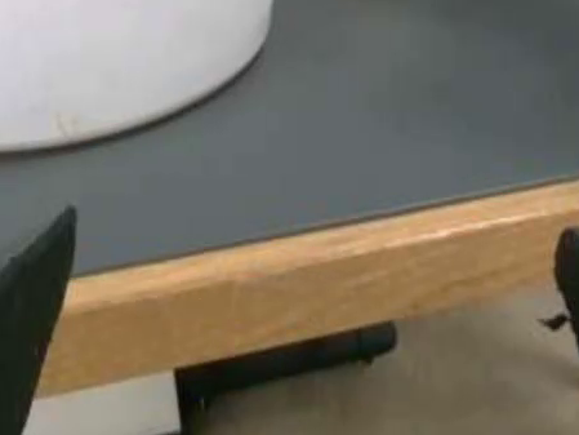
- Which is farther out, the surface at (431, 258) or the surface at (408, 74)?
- I'd go with the surface at (408, 74).
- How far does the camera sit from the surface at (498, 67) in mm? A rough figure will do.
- Somewhere near 264 mm.
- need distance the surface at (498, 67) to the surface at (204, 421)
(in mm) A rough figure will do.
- 991 mm
